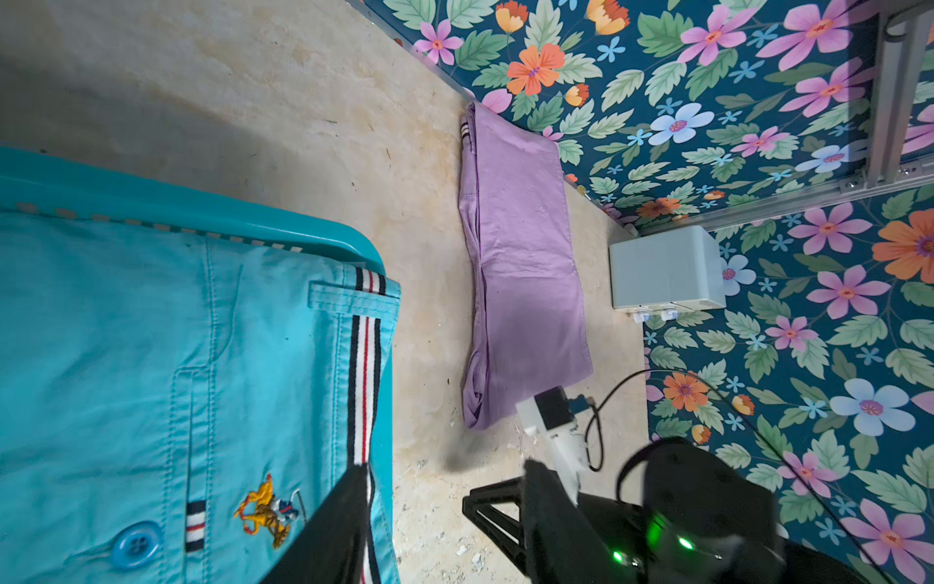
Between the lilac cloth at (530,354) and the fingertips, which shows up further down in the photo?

the fingertips

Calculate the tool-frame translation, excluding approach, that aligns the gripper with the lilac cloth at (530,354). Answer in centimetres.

right: 10.7 cm, then down: 19.5 cm

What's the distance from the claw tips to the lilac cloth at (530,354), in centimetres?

38.6 cm

